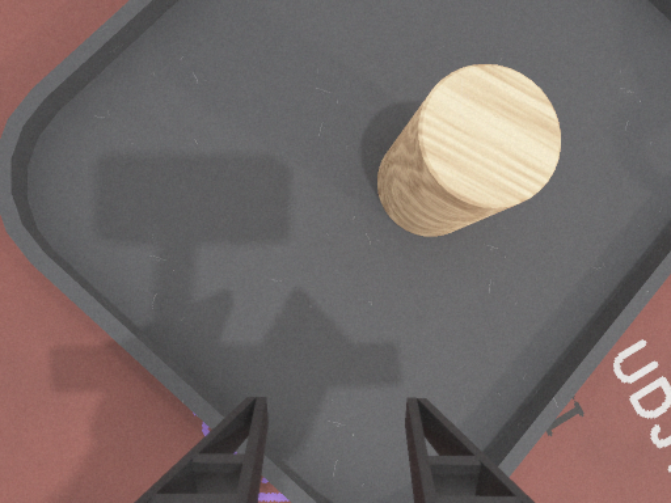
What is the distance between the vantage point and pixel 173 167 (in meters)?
0.228

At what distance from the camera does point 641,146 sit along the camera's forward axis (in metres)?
0.252

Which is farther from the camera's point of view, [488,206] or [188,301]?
[188,301]

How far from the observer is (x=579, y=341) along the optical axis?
238 millimetres

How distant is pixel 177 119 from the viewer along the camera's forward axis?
0.230 m

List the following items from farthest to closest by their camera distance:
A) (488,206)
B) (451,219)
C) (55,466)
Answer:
(55,466) → (451,219) → (488,206)

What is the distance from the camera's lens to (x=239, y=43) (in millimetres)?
236

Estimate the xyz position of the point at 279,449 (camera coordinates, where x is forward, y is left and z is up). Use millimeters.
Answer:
(221, 22, -80)

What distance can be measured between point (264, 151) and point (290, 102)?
2.4 centimetres

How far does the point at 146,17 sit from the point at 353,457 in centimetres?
19.9

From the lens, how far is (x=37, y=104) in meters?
0.211

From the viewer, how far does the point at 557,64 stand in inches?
9.90

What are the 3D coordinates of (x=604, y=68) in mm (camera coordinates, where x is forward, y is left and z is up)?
(254, -124, 84)

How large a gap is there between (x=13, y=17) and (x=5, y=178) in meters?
0.075

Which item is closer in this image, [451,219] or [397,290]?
[451,219]

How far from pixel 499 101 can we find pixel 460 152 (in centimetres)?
2.1

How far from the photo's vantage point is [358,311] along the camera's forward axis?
23.0 centimetres
